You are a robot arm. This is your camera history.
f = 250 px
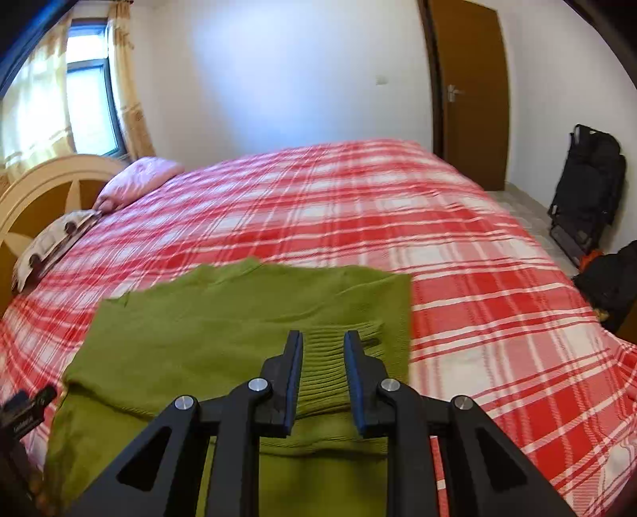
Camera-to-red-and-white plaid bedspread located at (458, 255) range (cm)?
27.7 cm
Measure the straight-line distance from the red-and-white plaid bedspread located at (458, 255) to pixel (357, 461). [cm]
25.9 cm
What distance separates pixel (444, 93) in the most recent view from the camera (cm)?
140.0 cm
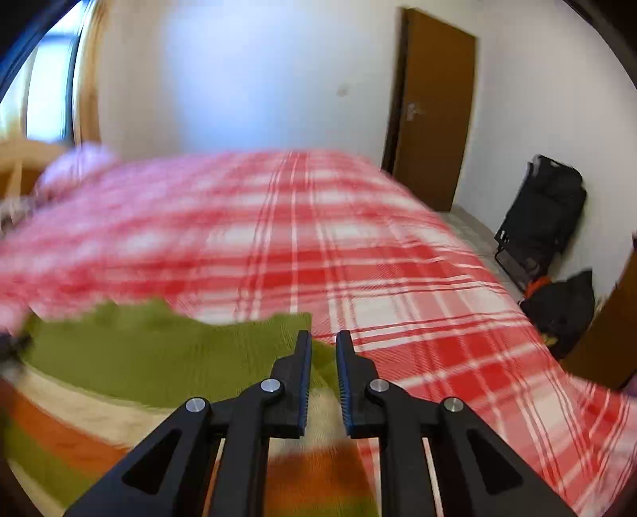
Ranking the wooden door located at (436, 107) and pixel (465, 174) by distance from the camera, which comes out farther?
Pixel (465, 174)
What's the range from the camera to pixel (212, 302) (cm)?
23.3 cm
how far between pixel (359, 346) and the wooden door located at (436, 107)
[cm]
225.9 cm
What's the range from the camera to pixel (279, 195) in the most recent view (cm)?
49.4 cm
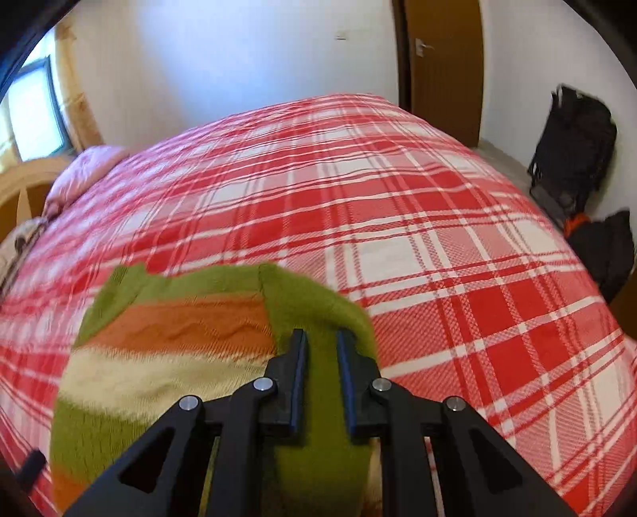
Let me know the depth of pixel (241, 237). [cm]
21.9 cm
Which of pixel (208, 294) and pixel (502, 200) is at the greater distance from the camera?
Pixel (502, 200)
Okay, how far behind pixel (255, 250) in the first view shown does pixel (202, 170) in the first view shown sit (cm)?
82.3 cm
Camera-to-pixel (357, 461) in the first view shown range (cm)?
12.4 cm
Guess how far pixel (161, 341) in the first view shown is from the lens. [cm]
21.9 cm
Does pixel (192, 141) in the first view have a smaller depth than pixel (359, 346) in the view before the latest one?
No
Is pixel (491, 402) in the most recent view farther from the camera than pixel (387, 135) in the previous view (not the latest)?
No
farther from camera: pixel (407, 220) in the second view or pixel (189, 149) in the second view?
Pixel (189, 149) in the second view
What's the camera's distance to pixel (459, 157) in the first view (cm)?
174.6 cm
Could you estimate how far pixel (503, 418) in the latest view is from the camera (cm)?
8.6 cm
